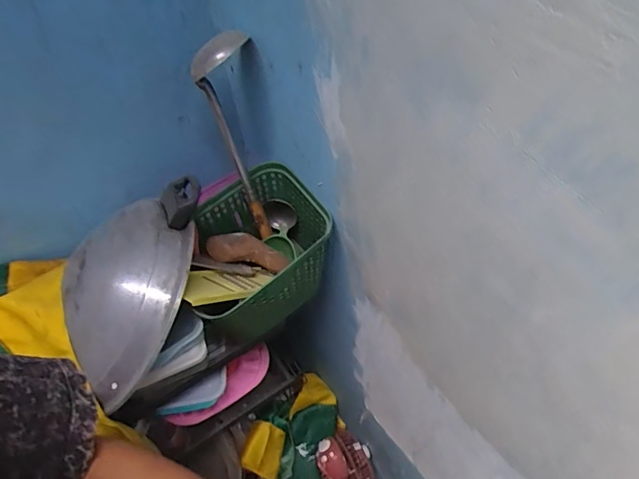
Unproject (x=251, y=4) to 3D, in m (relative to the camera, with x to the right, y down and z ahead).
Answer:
(-0.103, -0.356, 0.725)

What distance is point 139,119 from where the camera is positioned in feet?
2.553

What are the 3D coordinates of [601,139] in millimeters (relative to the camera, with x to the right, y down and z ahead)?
(163, -58, 277)

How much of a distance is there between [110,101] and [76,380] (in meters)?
0.475

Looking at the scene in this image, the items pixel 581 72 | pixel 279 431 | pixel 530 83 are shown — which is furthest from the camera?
pixel 279 431

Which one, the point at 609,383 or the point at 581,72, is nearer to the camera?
the point at 581,72

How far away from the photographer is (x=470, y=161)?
38.7 cm

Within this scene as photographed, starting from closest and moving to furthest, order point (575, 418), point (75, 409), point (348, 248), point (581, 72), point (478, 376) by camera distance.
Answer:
1. point (581, 72)
2. point (75, 409)
3. point (575, 418)
4. point (478, 376)
5. point (348, 248)

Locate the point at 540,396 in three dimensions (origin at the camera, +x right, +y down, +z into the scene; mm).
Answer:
(212, 150, 458)

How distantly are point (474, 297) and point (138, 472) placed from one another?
342 mm

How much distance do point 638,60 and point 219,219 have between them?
1.943ft

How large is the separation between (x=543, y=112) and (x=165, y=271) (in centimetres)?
45.1

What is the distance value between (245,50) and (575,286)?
0.532m

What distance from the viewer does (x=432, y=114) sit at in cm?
42.4

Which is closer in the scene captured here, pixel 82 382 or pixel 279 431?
pixel 82 382

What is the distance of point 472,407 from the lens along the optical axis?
60.4 cm

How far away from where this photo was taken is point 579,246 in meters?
0.327

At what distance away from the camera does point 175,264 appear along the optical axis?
0.591 m

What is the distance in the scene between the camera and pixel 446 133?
409 millimetres

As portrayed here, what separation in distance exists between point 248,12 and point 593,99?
61.8cm

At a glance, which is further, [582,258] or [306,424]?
[306,424]

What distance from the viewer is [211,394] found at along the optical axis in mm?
829

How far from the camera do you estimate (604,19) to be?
24.4 cm
